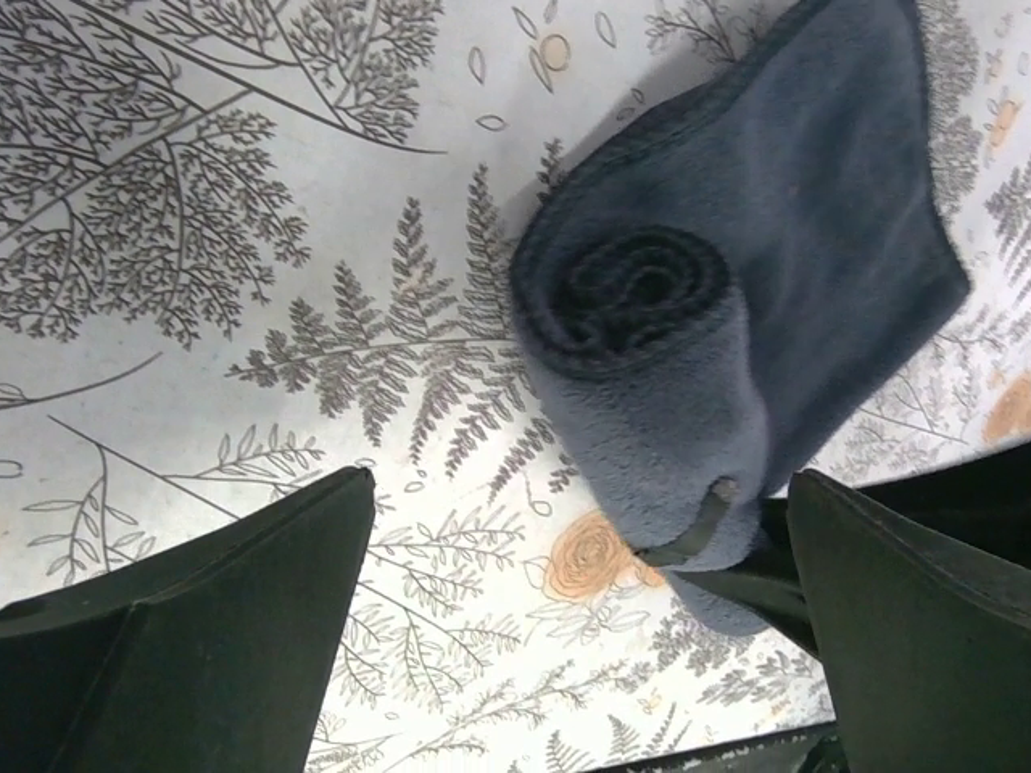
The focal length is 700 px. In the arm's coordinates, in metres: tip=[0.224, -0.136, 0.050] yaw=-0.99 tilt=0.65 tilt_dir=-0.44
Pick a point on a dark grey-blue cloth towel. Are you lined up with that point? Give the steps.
Dark grey-blue cloth towel: at (656, 330)
Going straight down, the gripper lands at: (481, 385)
Error right in the picture: about 0.027 m
Error up in the picture: about 0.024 m
Picture right, in the arm's axes = (cos(yaw), sin(yaw)) = (cos(-0.99), sin(-0.99)) = (0.549, -0.836)
Picture up, in the arm's axes = (-sin(yaw), cos(yaw)) = (0.836, 0.549)
Move = error right * picture right + error up * picture up = 0.027 * (0.549, -0.836) + 0.024 * (0.836, 0.549) = (0.035, -0.009) m
New position = tip + move = (0.224, -0.136) + (0.035, -0.009) = (0.259, -0.145) m
Distance to move = sqrt(0.035^2 + (-0.009)^2) = 0.036 m
Lined up (within 0.02 m)? 0.036 >= 0.02, so no
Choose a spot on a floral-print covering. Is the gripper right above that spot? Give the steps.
Floral-print covering: at (229, 181)
Going straight down, the gripper lands at: (481, 385)
Error right in the picture: about -0.048 m
Error up in the picture: about 0.060 m
Picture right, in the arm's axes = (cos(yaw), sin(yaw)) = (cos(-0.99), sin(-0.99)) = (0.549, -0.836)
Picture up, in the arm's axes = (-sin(yaw), cos(yaw)) = (0.836, 0.549)
Move = error right * picture right + error up * picture up = -0.048 * (0.549, -0.836) + 0.060 * (0.836, 0.549) = (0.024, 0.073) m
New position = tip + move = (0.224, -0.136) + (0.024, 0.073) = (0.248, -0.063) m
Distance to move = sqrt(0.024^2 + 0.073^2) = 0.077 m
Lined up (within 0.02 m)? 0.077 >= 0.02, so no
